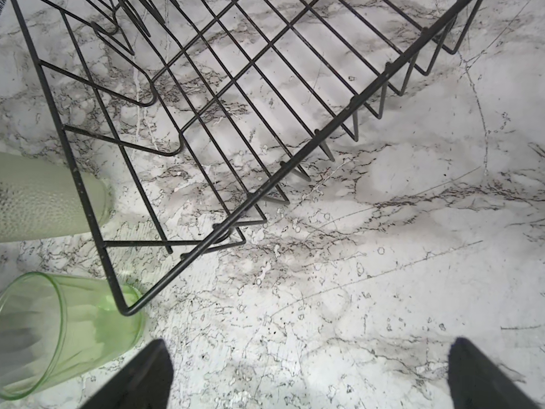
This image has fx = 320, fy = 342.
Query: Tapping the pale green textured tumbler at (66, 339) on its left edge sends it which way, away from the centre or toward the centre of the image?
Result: toward the centre
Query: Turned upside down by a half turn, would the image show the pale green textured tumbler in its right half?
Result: yes
